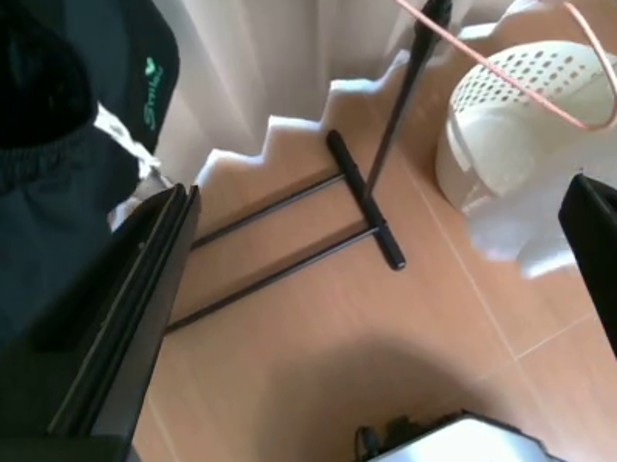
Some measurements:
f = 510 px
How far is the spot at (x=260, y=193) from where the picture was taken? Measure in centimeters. 133.6
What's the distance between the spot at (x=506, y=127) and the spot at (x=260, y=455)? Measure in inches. 41.2
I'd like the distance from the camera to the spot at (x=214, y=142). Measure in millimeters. 1252
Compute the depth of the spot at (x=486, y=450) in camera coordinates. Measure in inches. 37.2
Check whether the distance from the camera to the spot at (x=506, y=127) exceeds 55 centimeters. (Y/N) Y
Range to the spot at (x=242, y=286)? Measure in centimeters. 127.9
